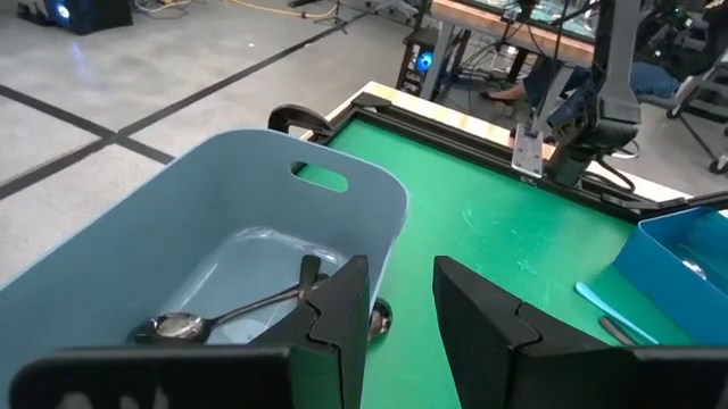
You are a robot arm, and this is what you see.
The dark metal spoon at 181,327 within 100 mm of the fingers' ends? nope
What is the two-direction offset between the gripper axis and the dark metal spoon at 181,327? left by 157 mm, then down by 131 mm
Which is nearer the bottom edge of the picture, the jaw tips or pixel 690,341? pixel 690,341
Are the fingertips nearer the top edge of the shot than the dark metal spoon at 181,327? yep
